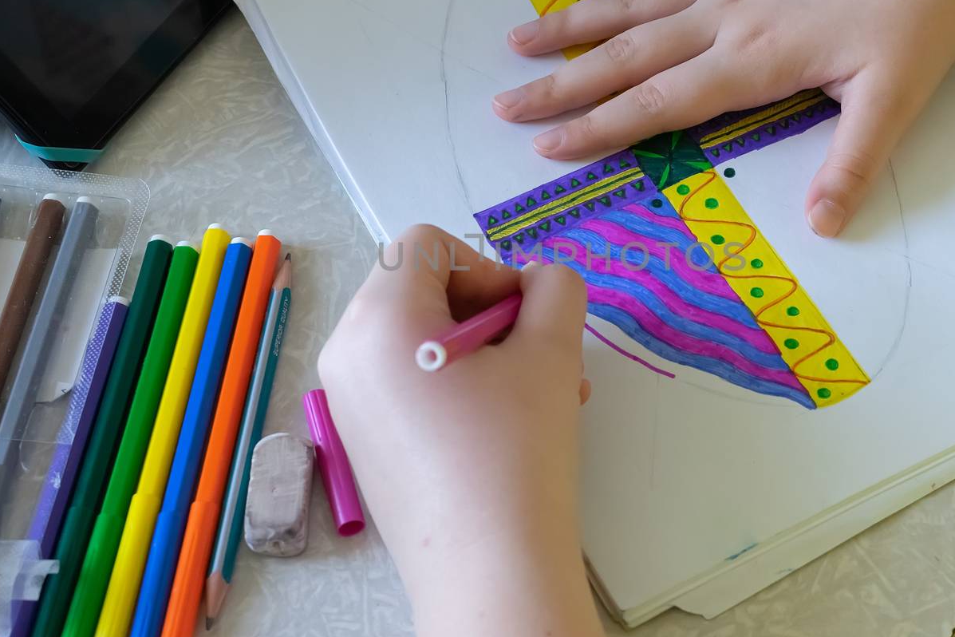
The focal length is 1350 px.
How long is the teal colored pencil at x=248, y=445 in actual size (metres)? 0.131 m
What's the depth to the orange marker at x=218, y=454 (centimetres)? 45.7 cm
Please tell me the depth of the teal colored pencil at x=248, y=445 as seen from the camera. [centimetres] 46.4 cm
